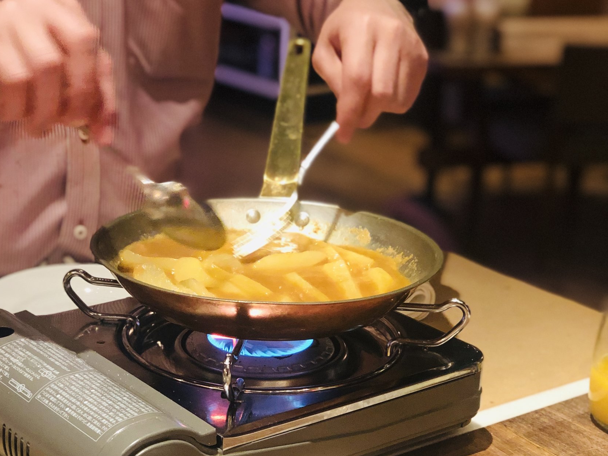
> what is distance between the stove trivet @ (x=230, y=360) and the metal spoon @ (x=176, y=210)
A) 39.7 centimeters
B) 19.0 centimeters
B
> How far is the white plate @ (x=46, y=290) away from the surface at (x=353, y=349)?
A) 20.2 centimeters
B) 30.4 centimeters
B
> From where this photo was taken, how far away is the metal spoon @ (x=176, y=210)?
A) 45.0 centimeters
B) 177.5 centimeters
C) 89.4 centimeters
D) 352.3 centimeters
C
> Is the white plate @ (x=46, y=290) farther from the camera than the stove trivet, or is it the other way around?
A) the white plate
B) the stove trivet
A
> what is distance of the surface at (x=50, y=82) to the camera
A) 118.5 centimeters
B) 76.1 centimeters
B
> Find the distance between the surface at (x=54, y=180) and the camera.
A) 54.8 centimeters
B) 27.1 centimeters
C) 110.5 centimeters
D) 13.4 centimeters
C
